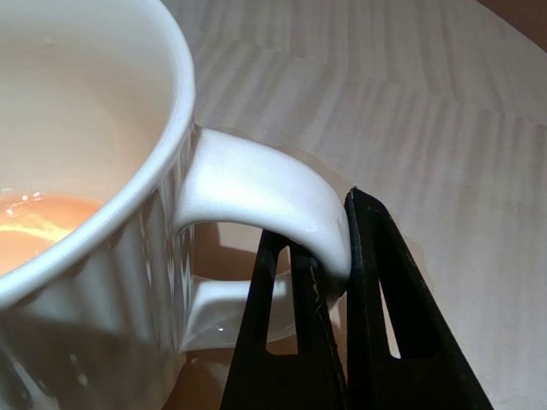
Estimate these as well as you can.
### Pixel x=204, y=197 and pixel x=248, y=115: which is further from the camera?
pixel x=248, y=115

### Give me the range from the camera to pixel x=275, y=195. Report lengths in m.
0.10

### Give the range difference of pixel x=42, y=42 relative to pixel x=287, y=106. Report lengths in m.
-0.10

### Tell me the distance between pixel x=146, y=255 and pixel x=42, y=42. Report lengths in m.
0.07

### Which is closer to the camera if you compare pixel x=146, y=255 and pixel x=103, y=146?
pixel x=146, y=255

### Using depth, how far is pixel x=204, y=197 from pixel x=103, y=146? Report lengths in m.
0.06

